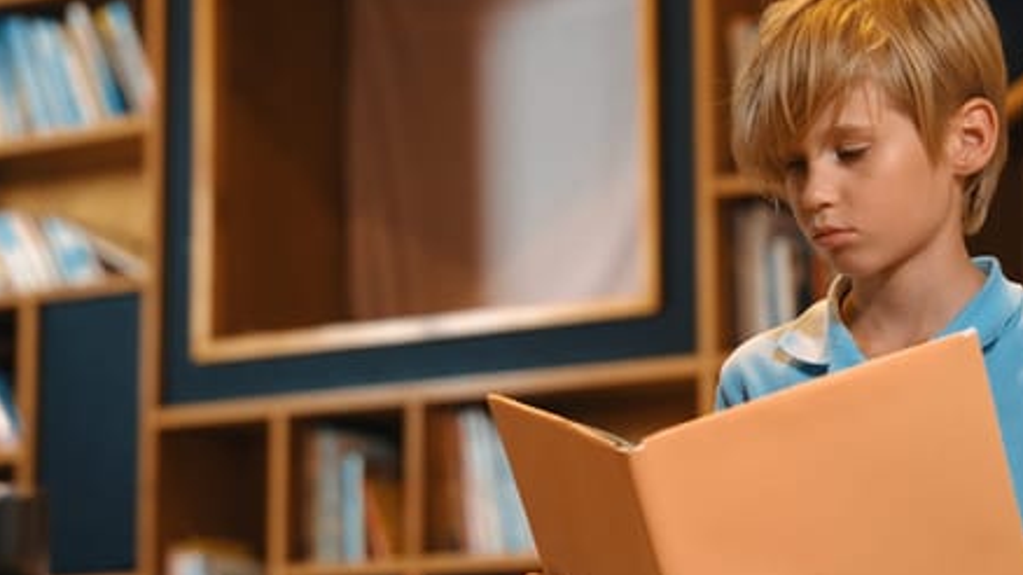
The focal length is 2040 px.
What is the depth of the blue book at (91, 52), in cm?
415.2
